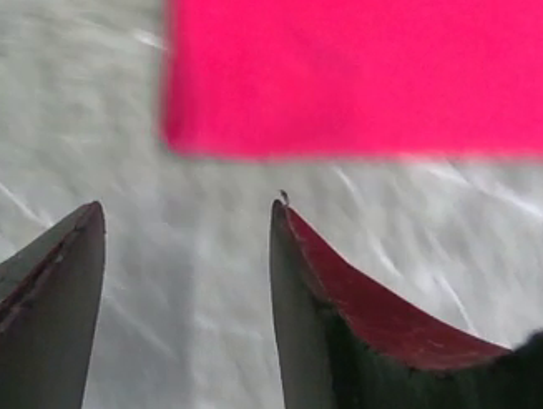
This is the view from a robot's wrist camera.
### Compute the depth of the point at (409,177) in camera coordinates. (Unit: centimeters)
Approximately 22.1 cm.

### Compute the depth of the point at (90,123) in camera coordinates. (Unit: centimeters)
Close to 18.6 cm.

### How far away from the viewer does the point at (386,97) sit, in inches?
That's 8.1 in.

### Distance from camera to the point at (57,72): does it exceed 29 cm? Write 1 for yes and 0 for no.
0

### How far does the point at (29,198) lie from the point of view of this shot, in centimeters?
Estimated at 18.9 cm.

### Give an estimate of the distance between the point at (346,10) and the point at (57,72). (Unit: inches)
3.4 in

